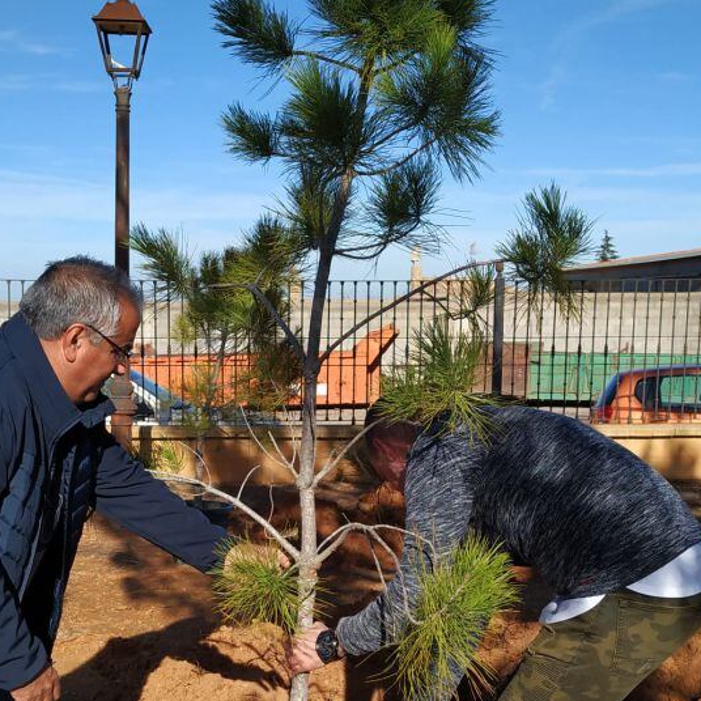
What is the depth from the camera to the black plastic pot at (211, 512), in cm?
350.3
